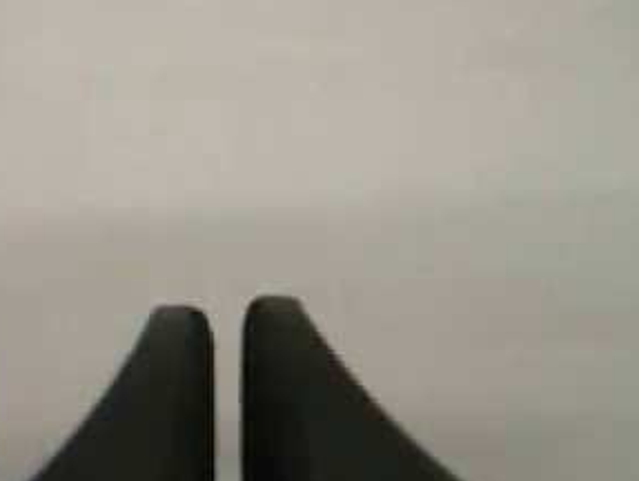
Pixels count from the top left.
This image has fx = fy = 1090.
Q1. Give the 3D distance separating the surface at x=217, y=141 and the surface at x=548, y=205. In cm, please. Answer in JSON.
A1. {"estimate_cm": 9.3}

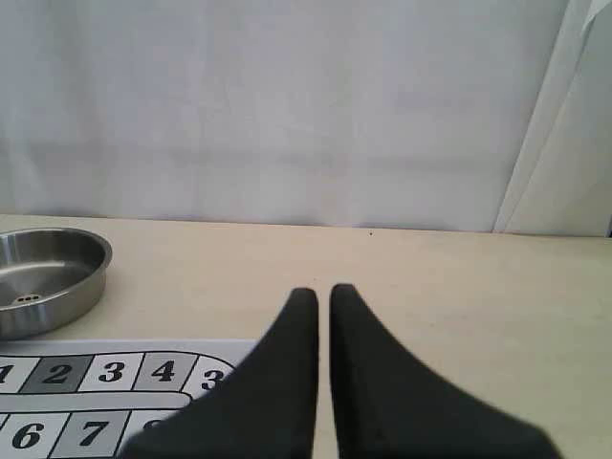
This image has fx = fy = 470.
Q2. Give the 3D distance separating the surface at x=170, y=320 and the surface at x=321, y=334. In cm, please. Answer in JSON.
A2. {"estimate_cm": 15.9}

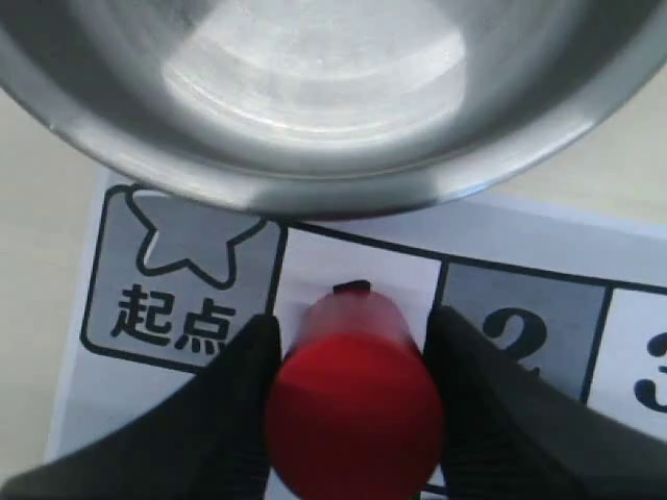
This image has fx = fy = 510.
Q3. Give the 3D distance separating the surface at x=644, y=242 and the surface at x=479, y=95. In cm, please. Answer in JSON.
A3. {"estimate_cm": 6.2}

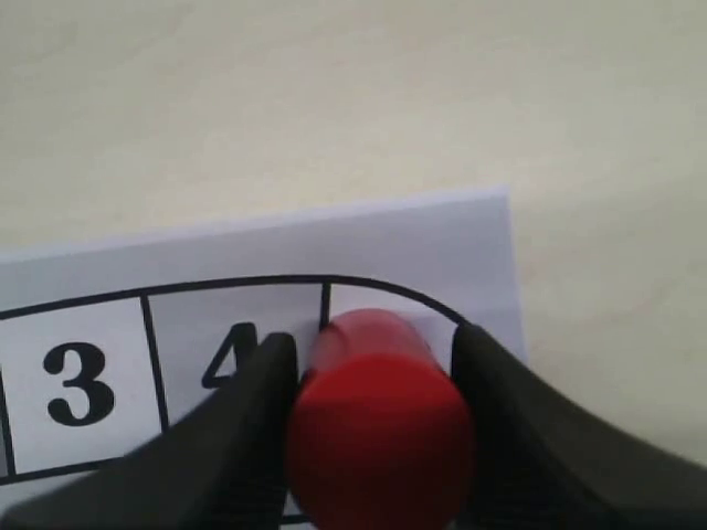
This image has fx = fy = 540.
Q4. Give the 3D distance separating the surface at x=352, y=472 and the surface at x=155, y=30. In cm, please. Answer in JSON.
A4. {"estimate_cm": 12.8}

